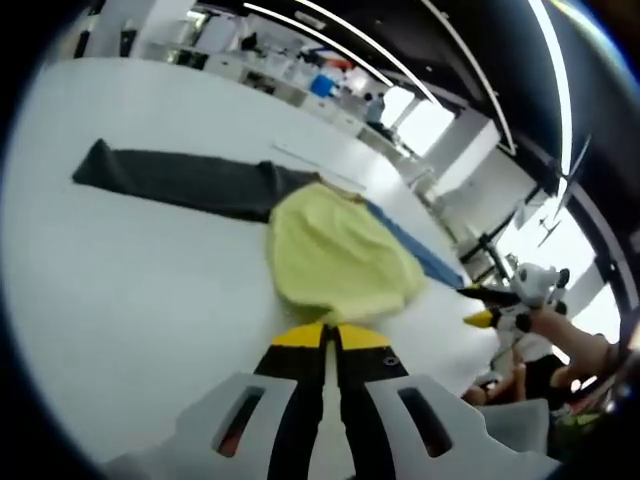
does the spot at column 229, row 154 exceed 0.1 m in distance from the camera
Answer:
Yes.
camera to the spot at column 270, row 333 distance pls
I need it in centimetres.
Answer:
It's about 17.5 cm away.
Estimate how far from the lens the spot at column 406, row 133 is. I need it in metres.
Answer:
Maybe 4.883 m.
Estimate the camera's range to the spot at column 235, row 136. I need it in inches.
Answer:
It's about 14.9 in away.
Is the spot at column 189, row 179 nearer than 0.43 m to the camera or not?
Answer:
Yes.
